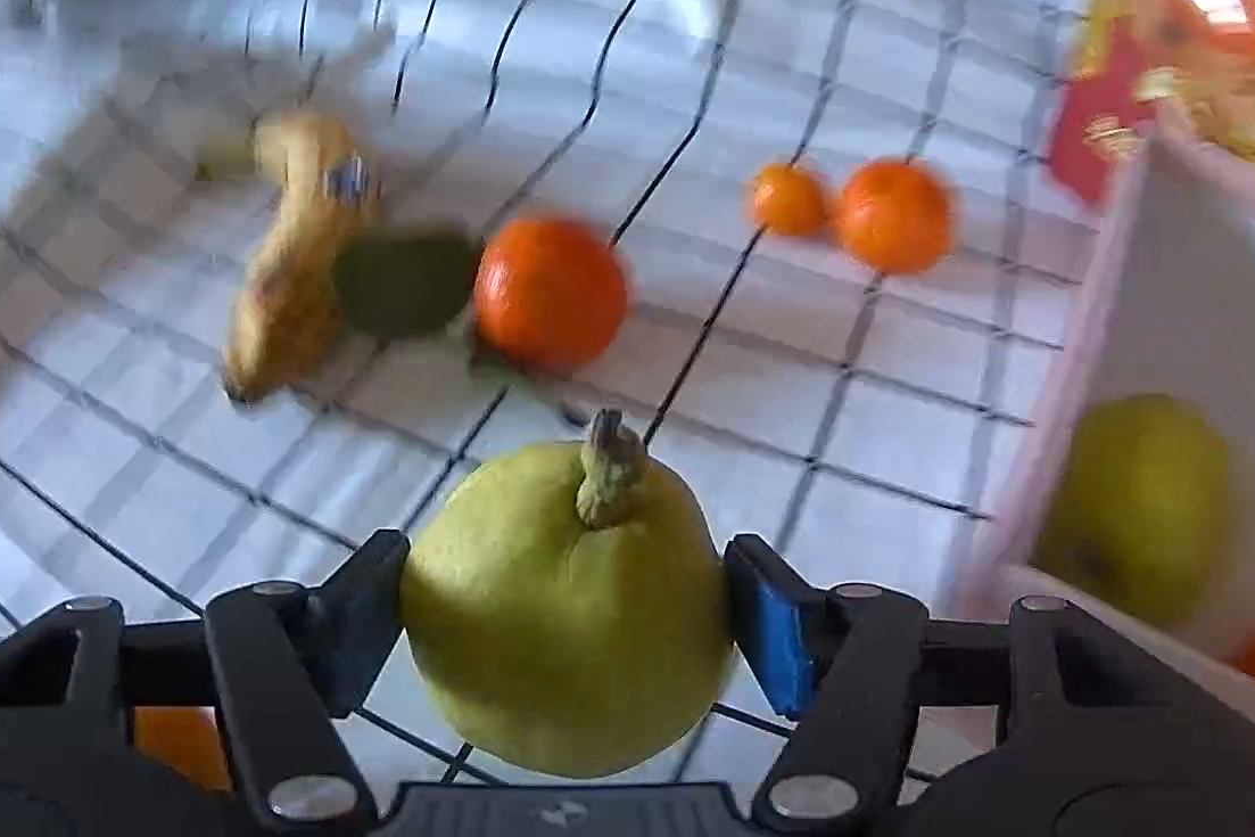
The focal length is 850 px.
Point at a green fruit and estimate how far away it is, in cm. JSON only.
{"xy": [563, 595], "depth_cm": 11.0}
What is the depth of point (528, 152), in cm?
37.0
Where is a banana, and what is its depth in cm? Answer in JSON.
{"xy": [285, 317], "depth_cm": 25.6}
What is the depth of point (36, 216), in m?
0.330
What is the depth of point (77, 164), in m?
0.344
